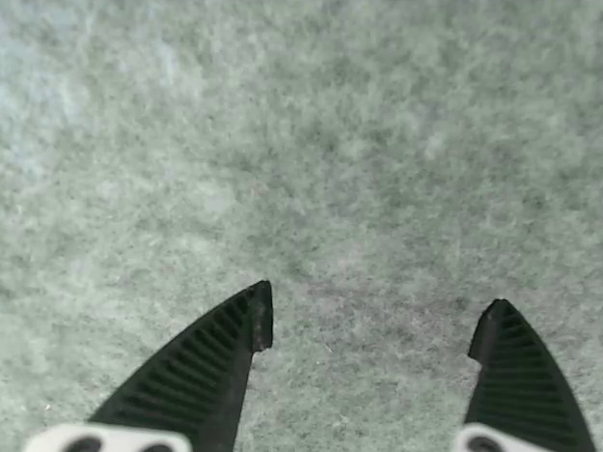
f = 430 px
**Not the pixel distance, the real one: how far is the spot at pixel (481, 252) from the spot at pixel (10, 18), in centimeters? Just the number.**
12.9

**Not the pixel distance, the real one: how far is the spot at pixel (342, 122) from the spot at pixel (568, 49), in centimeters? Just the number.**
5.3

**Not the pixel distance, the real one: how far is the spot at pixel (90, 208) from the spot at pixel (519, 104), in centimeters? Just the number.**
11.2

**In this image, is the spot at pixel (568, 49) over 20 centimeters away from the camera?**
nope

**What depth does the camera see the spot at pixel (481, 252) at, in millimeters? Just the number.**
120

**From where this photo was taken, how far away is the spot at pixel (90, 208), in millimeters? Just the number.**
118

